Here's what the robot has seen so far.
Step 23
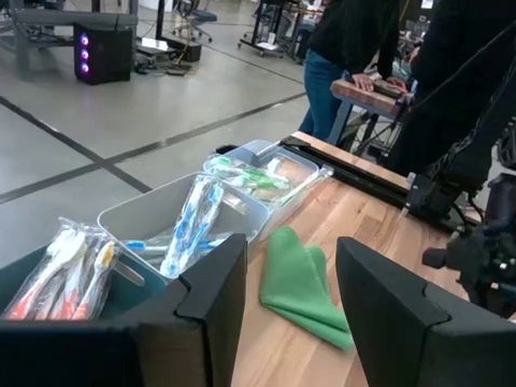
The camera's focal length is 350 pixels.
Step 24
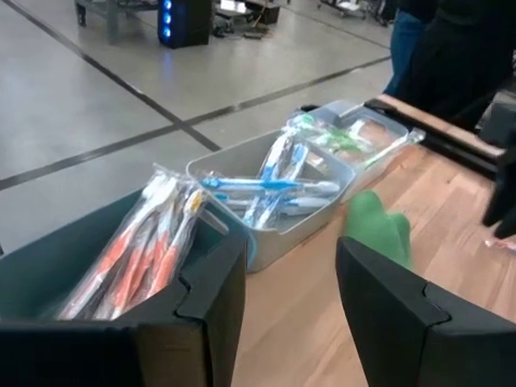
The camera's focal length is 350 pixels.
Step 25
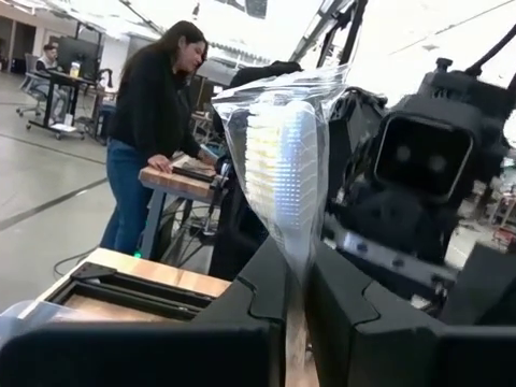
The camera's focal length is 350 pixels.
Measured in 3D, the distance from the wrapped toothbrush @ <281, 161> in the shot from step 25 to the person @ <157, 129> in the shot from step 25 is 1.6 m.
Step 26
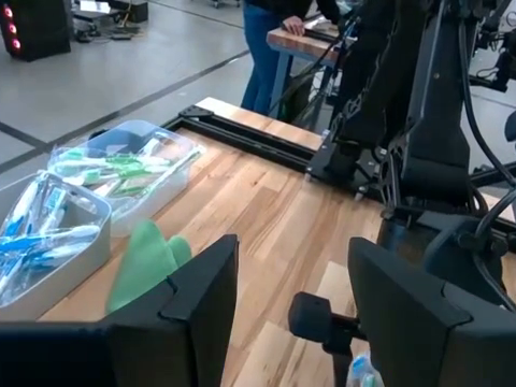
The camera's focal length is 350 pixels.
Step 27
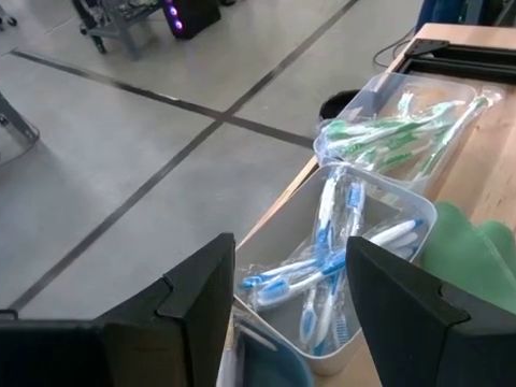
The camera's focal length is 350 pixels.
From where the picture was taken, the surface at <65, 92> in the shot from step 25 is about 5.3 m away.
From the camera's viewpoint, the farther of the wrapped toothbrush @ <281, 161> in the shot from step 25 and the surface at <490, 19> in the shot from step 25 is the surface at <490, 19> in the shot from step 25.
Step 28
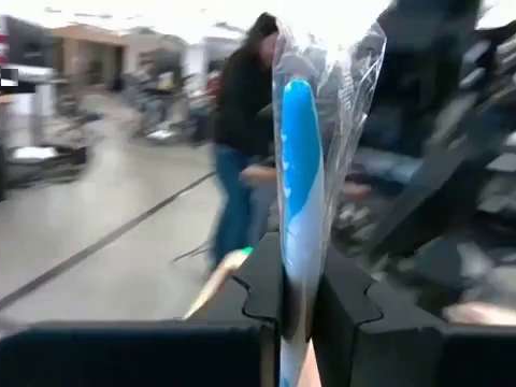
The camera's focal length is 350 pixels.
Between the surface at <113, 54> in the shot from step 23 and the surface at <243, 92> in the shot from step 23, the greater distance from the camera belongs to the surface at <243, 92> in the shot from step 23.
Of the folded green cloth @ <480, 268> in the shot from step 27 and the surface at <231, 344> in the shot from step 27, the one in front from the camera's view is the surface at <231, 344> in the shot from step 27.
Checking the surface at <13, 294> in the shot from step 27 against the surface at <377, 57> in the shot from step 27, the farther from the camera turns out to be the surface at <377, 57> in the shot from step 27.
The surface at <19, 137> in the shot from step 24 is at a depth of 1.9 m.
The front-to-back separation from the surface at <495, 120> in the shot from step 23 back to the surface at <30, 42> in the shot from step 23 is 2.5 m.
